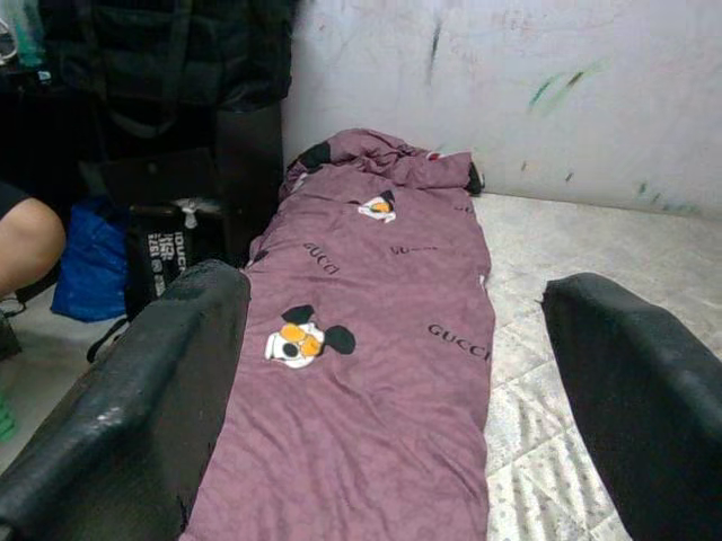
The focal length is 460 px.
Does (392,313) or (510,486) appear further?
(392,313)

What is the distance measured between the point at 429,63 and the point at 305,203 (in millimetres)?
503

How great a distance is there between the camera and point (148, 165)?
105.1 cm

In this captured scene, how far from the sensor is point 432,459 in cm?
51.3

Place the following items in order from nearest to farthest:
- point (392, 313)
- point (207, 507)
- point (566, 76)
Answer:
1. point (207, 507)
2. point (392, 313)
3. point (566, 76)

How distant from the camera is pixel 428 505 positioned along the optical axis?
469mm

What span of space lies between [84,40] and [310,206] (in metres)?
0.548

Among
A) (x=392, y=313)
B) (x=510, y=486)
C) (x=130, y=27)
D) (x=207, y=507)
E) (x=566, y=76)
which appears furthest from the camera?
(x=566, y=76)

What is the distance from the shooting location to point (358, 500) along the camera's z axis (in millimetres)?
473

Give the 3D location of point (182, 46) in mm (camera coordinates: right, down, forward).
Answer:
(-337, -413, 867)

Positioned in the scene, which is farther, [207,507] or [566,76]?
[566,76]

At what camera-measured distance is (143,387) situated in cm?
5.8

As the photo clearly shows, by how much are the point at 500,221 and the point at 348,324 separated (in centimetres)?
58.9

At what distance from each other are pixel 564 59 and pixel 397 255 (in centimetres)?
68.9

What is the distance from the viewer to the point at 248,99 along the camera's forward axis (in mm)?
951

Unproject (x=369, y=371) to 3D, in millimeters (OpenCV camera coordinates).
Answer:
(12, 147, 635)

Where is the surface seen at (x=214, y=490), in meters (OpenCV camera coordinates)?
(-0.151, 0.235, 0.477)

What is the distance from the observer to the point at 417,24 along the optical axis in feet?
3.797

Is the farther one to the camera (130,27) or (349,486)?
(130,27)

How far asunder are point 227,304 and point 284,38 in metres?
1.056

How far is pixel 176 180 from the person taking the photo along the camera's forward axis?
1068 mm

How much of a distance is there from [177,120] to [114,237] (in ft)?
1.555

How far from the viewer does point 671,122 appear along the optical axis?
1150 mm
